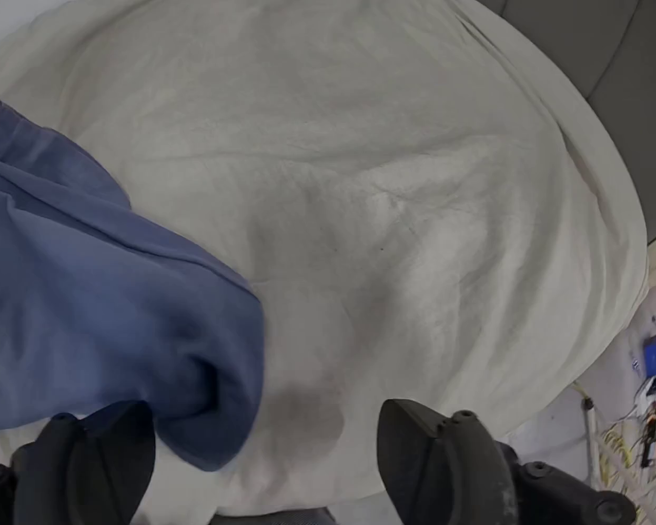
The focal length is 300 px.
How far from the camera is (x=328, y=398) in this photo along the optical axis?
0.116 metres

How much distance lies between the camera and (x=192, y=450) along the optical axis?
0.332ft

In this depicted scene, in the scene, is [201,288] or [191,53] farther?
[191,53]

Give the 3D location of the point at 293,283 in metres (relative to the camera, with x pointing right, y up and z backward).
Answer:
(-0.015, -0.009, -0.134)

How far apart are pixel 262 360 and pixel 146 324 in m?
0.078

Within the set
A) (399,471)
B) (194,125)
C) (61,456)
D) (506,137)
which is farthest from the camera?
(506,137)

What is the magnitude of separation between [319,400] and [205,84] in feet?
0.732

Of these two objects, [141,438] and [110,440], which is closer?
[110,440]

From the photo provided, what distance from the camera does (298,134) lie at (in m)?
0.175

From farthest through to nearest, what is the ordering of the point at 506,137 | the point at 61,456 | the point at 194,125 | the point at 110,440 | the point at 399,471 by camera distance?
the point at 506,137, the point at 194,125, the point at 399,471, the point at 110,440, the point at 61,456

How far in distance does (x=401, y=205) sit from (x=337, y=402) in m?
0.104

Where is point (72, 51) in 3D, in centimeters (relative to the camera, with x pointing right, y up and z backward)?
(-28.7, 26.3, -20.4)

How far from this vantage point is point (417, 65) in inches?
9.08

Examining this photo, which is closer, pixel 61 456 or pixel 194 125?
pixel 61 456

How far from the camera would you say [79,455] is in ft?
0.201

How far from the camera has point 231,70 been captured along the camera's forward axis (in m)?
0.198

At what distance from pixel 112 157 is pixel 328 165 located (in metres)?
0.139

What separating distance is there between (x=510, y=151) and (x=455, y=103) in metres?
0.058

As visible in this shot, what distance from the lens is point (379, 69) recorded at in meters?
0.219

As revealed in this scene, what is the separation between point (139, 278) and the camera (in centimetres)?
14.3

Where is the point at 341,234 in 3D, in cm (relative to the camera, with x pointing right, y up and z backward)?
(0.7, 1.4, -14.7)

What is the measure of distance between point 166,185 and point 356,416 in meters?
0.153

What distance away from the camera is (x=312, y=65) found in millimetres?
210
